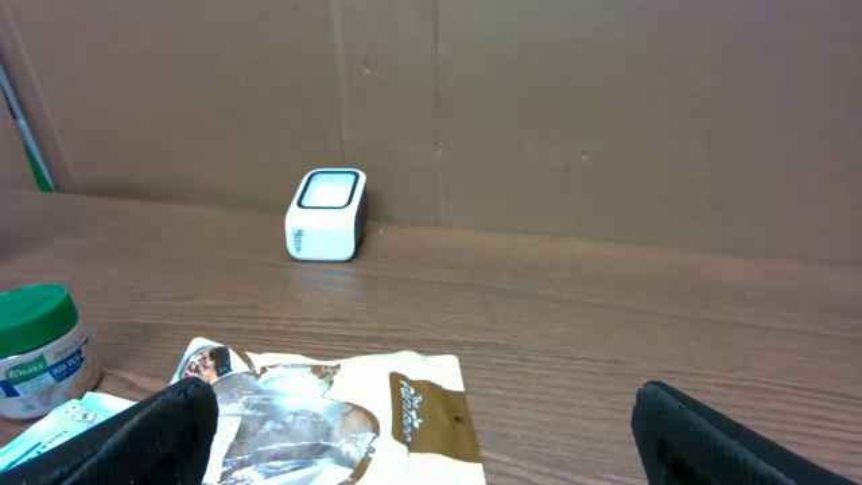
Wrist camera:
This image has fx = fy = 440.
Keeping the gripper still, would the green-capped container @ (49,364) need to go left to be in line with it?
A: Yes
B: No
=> B: No
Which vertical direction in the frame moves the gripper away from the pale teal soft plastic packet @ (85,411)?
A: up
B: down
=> A: up
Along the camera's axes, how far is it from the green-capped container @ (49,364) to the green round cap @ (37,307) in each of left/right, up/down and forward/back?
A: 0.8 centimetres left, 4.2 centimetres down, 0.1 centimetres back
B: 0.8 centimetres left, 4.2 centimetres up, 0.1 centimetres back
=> B: 0.8 centimetres left, 4.2 centimetres up, 0.1 centimetres back
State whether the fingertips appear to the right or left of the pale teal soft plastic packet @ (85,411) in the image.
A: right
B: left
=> A: right
